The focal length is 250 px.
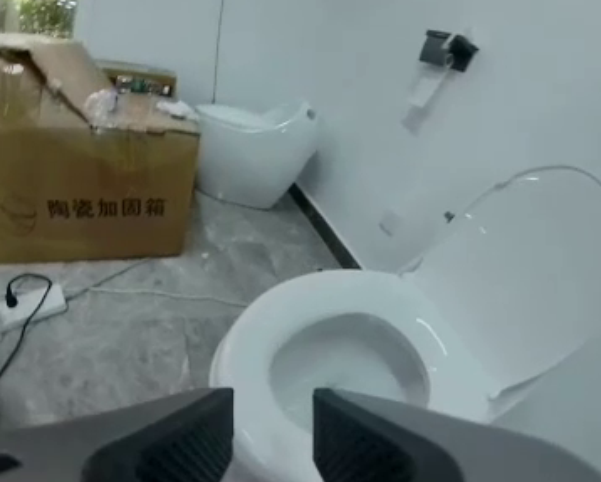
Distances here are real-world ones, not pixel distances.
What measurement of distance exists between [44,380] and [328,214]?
141.9 centimetres

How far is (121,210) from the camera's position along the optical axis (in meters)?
0.664

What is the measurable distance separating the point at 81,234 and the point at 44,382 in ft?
1.485

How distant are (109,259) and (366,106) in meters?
1.338

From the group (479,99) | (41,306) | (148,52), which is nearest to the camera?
(41,306)

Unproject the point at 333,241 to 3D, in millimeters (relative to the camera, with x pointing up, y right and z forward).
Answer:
(1, 180, 1392)

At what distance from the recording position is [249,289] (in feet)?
3.039

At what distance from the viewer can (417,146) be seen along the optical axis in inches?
38.92

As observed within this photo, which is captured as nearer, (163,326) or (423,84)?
(163,326)

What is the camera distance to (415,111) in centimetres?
98.8

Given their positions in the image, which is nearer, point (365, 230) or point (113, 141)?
point (113, 141)

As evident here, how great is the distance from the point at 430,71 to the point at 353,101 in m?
0.495

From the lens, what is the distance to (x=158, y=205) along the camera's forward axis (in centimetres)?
72.4

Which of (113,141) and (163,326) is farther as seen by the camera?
(163,326)

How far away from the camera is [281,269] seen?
1.096 meters

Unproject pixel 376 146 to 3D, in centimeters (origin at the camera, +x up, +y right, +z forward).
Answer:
(44.7, 36.6, 116.9)

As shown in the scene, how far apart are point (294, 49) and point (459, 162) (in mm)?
1295

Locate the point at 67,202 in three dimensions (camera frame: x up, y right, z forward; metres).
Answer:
(0.127, -0.658, 0.548)

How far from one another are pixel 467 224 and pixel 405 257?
20.47 inches

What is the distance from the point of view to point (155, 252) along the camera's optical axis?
824 mm

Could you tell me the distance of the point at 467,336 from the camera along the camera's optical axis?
469mm

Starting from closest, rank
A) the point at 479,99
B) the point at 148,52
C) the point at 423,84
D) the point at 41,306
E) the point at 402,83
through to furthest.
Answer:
the point at 41,306
the point at 479,99
the point at 423,84
the point at 402,83
the point at 148,52

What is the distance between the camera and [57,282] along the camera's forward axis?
0.578m
